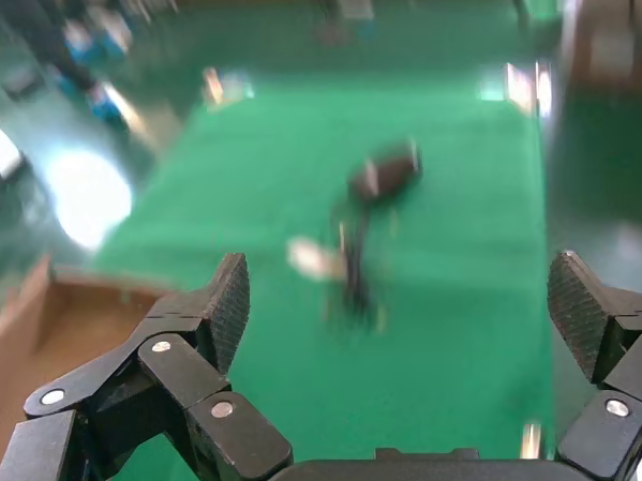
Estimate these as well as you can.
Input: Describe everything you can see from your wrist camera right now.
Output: The view is blurry, with black gripper fingers at the lower left and right edges over a bright green surface. Near the middle of the surface are a dark brownish object, something thin and dark, and a small pale item. An open brown box is at the left, and shiny metallic pieces stand at some edges of the green surface, with a dark greenish floor beyond.
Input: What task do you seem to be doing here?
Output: Possibly picking items off a green surface
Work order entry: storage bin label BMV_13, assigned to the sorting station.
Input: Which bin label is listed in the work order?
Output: The bin label listed is BMV_13.
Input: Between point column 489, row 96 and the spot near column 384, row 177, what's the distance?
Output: 26.7 centimeters
